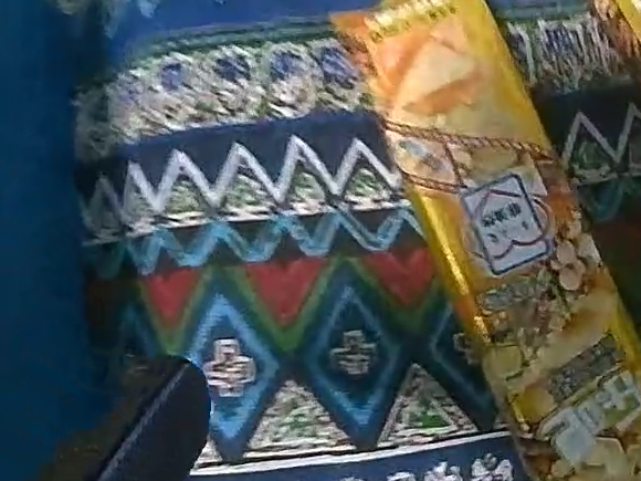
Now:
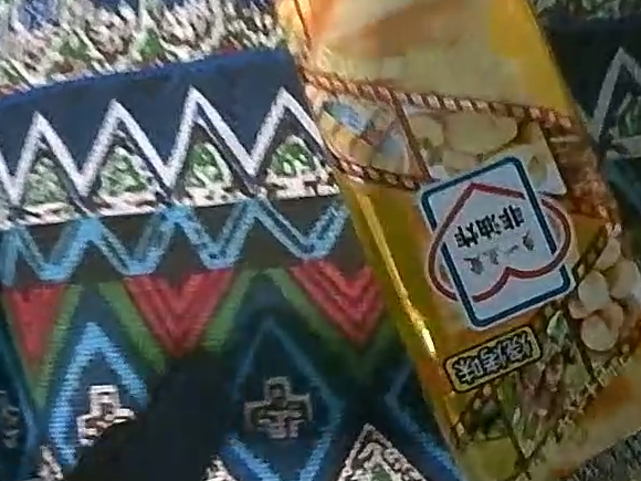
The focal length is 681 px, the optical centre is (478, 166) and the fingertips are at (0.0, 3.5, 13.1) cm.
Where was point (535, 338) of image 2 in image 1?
[530, 283]
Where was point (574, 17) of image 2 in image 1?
[548, 91]
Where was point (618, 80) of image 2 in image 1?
[578, 131]
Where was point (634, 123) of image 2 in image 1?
[589, 160]
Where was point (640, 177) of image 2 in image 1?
[594, 195]
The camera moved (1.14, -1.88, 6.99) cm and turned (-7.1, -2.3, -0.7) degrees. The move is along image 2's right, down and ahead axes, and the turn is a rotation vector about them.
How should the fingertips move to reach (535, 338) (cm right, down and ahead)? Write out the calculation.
In image 1: (530, 283)
Lens distortion: small
Corrected for the turn = (530, 283) rotated by (7.1, 2.3, 0.7) degrees = (556, 199)
Disparity in y = 199 - 338 = -139 px
Pixels from centre = 199 - 166 = 33 px
Depth = (focal length × move down - pixels from centre × move ahead) / disparity = (681 × (-1.88) - 33 × 6.99) / (-139) = (-1280.28 - 230.67) / (-139) = -1510.95 / (-139) = 10.9 cm
Right of the camera = (x - centre x) × depth / focal length = (535 - 478) × 10.9 / 681 = 0.9 cm
Down from the camera = (y - centre y) × depth / focal length = (338 - 166) × 10.9 / 681 = 2.8 cm
From the fingertips = (right, down, depth) - fingertips = (0.9, 2.8, 10.9) - (0.0, 3.5, 13.1) = (0.9, -0.7, -2.2) cm
Between the fingers? maybe
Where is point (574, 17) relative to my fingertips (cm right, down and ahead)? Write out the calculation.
In image 1: (548, 91)
Lens distortion: too large to triangulate
Depth ≈ 14.0 cm
Right of the camera = (x - centre x) × depth / focal length = (574 - 478) × 14.0 / 681 = 2.0 cm
Down from the camera = (y - centre y) × depth / focal length = (17 - 166) × 14.0 / 681 = -3.1 cm
From the fingertips = (right, down, depth) - fingertips = (2.0, -3.1, 14.0) - (0.0, 3.5, 13.1) = (2.0, -6.6, 0.9) cm
Between the fingers? no
